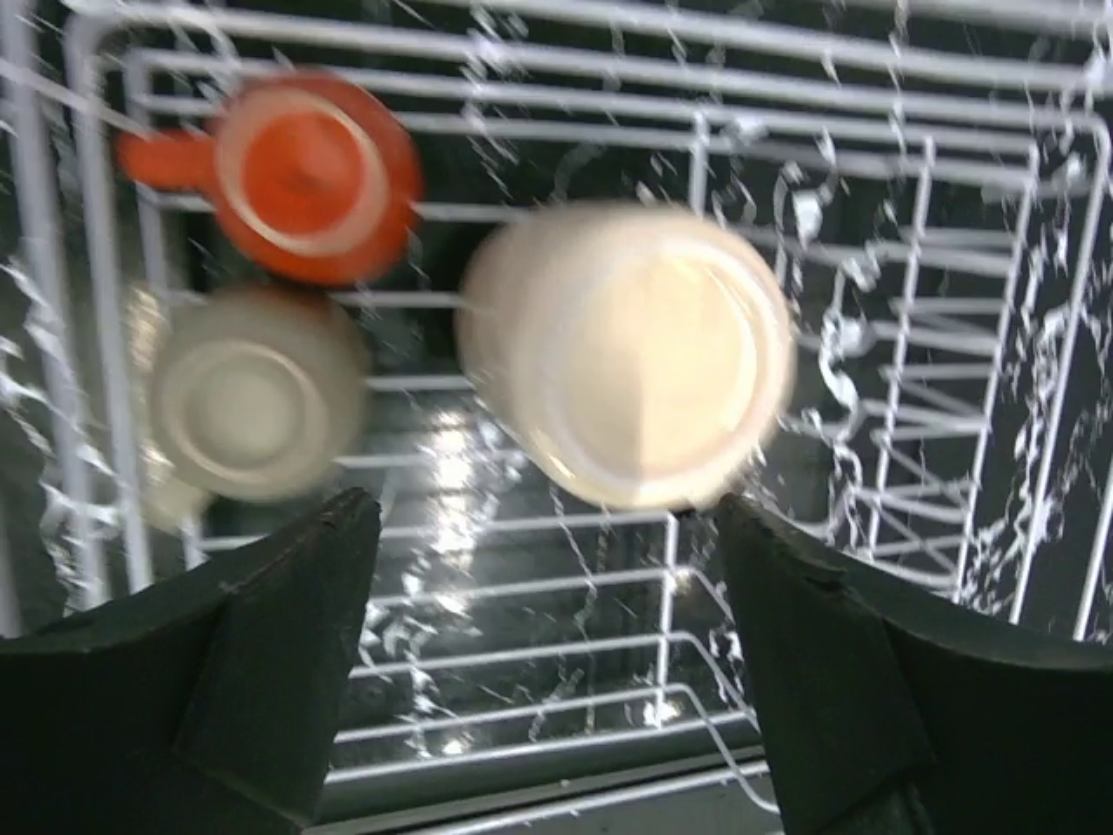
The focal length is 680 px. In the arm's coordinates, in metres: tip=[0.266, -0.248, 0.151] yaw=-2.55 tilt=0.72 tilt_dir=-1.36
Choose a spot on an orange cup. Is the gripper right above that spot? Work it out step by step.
Orange cup: at (306, 169)
Going straight down, the gripper lands at: (450, 403)
Gap right in the picture ≈ -0.048 m
Gap up in the picture ≈ 0.078 m
Picture right, in the arm's axes = (cos(yaw), sin(yaw)) = (cos(-2.55), sin(-2.55)) = (-0.830, -0.558)
Picture up, in the arm's axes = (-sin(yaw), cos(yaw)) = (0.558, -0.830)
Move = gap right · picture right + gap up · picture up = -0.048 · (-0.830, -0.558) + 0.078 · (0.558, -0.830) = (0.083, -0.038) m
Goal = tip + move = (0.266, -0.248) + (0.083, -0.038) = (0.349, -0.286) m
Length of the move = √(0.083² + (-0.038)²) = 0.091 m
Lined up (within 0.02 m)? 0.091 ≥ 0.02, so no
